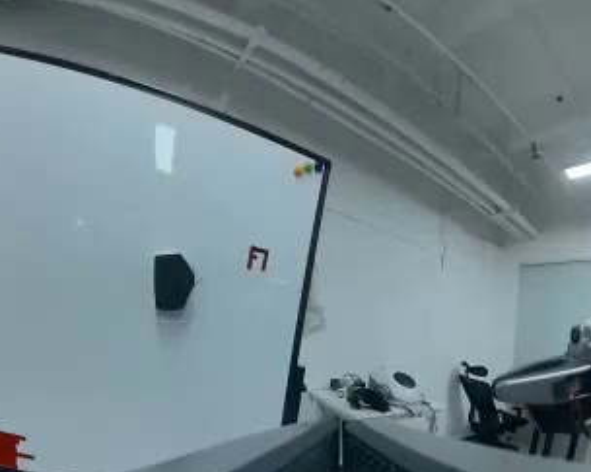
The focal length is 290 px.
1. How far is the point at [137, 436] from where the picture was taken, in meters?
0.514
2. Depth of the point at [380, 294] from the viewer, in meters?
2.464
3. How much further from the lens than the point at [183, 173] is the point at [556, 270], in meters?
2.064
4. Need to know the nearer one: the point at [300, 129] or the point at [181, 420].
point at [181, 420]
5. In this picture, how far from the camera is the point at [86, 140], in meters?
0.585
